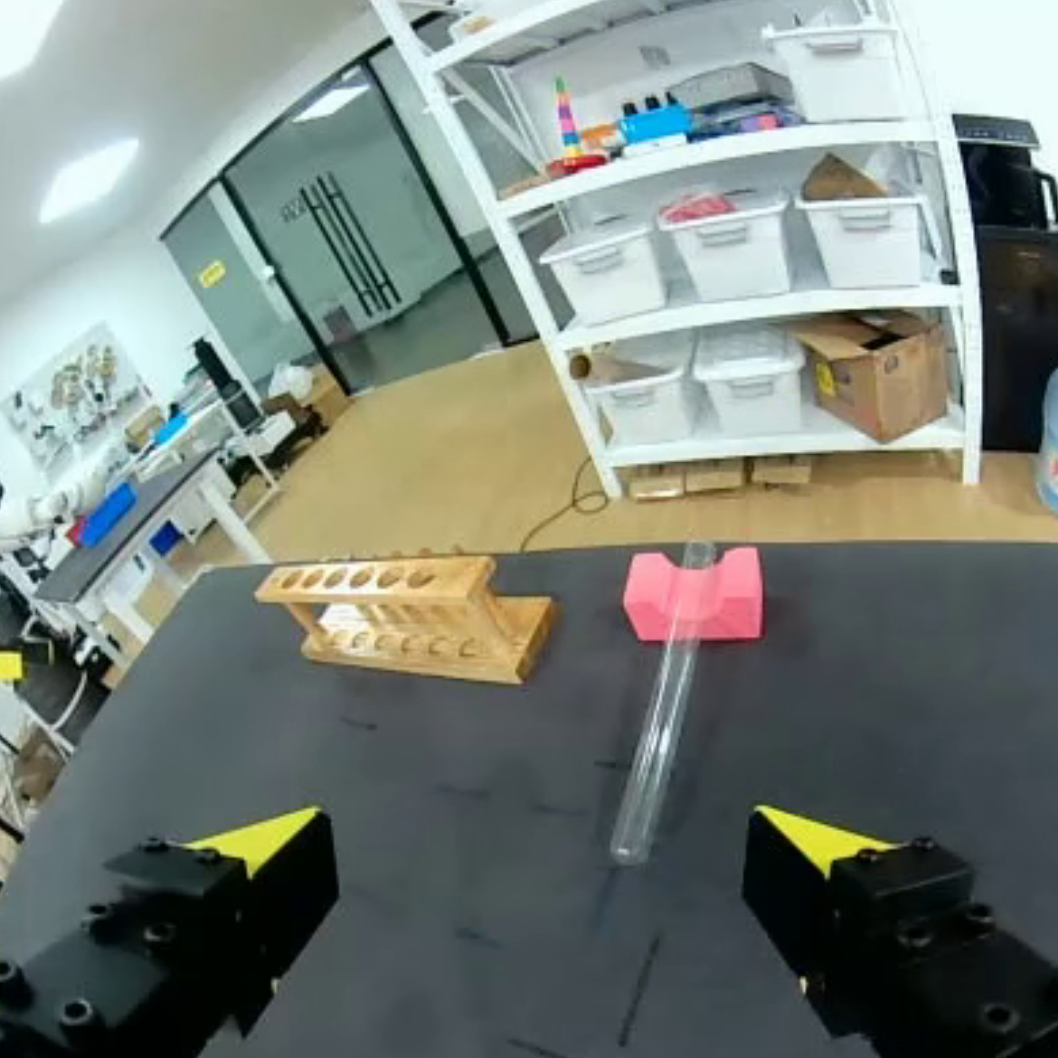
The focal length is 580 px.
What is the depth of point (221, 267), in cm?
353.8
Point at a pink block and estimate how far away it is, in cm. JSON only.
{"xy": [722, 595], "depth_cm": 32.3}
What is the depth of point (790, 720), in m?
0.293
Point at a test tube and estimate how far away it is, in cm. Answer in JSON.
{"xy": [652, 771], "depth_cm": 29.2}
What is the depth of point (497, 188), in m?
1.208
